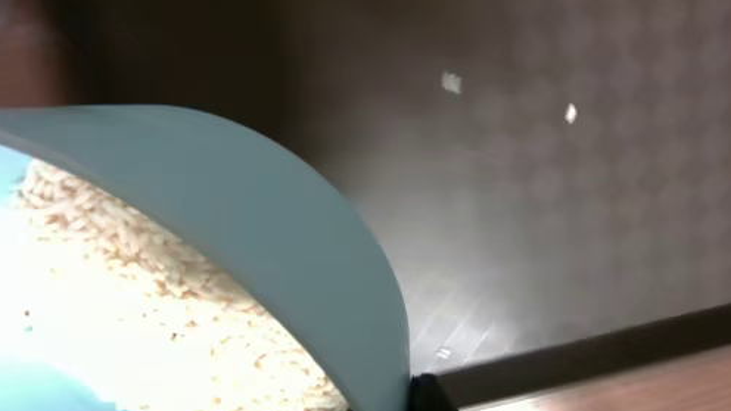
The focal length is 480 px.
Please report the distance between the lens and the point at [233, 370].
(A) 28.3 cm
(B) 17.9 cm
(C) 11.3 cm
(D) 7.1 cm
(C)
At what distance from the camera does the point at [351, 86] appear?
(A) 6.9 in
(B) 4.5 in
(A)
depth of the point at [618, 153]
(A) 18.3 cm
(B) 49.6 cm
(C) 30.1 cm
(A)
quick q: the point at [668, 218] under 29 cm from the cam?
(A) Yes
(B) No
(A)
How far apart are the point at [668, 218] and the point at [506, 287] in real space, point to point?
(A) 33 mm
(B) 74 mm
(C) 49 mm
(B)
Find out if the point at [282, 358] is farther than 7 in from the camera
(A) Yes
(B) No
(B)
